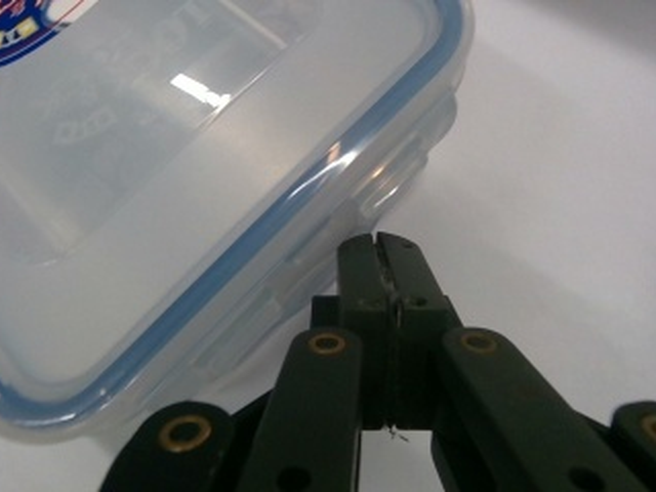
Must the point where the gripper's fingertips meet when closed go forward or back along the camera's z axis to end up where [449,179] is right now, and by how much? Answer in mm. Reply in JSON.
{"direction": "forward", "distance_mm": 40}

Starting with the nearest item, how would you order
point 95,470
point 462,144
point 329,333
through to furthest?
point 329,333, point 95,470, point 462,144

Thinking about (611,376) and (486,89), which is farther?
(486,89)

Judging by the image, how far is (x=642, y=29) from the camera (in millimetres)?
159

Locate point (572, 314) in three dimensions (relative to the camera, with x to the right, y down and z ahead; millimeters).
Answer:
(75, 21, 134)

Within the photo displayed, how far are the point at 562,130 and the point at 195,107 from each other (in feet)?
0.438

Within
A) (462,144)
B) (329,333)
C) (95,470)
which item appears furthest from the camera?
(462,144)

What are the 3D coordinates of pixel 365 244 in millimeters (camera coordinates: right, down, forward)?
(10, 0, 112)

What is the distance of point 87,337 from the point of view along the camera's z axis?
0.141m

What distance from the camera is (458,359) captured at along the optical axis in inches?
2.62

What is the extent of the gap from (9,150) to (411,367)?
17.7cm

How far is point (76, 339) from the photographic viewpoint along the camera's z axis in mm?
141

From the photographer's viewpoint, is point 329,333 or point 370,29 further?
point 370,29

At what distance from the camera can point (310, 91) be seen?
167mm

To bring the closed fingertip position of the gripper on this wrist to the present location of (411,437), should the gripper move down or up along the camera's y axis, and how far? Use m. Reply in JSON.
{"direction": "down", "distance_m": 0.050}

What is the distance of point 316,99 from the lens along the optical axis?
0.544 feet

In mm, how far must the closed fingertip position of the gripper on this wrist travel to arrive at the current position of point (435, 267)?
39

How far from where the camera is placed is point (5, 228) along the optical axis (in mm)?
163

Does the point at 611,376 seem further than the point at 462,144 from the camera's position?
No

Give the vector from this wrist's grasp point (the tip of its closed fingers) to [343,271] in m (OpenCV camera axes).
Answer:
(-0.008, -0.001, -0.019)

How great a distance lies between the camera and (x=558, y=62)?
15.9cm

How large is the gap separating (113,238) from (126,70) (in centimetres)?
7.1

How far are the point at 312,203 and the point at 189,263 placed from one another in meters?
0.067

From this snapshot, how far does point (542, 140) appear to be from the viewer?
5.97 inches

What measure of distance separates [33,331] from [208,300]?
0.088 metres

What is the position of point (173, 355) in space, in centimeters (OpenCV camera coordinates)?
(-3.3, 2.3, 9.5)
